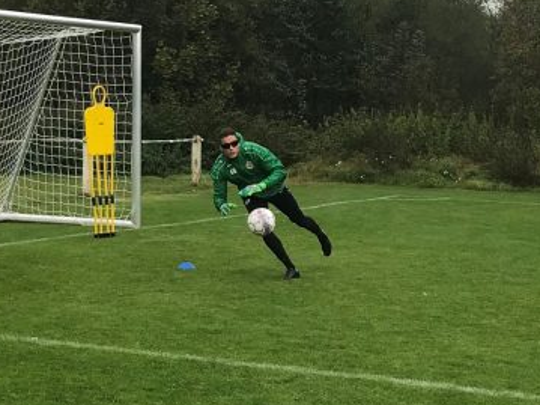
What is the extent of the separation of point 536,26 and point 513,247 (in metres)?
27.1

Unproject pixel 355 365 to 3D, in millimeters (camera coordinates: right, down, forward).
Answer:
(587, 1115, 6603)

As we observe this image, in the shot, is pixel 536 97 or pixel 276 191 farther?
pixel 536 97

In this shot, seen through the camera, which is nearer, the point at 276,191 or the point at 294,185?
the point at 276,191

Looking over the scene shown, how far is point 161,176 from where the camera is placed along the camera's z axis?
81.9 feet

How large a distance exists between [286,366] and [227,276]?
3.76 meters

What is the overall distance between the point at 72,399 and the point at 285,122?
24.6 meters

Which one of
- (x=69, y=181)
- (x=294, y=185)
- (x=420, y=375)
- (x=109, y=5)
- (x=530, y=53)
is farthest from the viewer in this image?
(x=530, y=53)

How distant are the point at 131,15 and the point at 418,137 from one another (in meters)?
12.3

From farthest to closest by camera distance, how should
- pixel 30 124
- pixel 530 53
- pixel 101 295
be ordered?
pixel 530 53 > pixel 30 124 > pixel 101 295

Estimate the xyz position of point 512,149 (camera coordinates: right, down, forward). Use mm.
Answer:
(5759, -1256, 23031)

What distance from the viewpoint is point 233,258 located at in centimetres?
1160

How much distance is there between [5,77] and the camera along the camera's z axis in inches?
635

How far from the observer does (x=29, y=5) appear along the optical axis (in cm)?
3072

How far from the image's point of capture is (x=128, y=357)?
22.1 ft

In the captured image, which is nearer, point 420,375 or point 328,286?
point 420,375

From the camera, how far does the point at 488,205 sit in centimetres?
1865

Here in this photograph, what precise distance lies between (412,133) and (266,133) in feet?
13.8

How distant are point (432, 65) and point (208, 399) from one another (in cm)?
3285

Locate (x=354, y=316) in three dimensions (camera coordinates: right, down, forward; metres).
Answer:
(0.72, 0.97, 8.18)

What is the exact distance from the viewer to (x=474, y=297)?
918 centimetres

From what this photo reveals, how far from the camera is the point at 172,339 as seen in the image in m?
7.27

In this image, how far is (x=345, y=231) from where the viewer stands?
46.7 feet
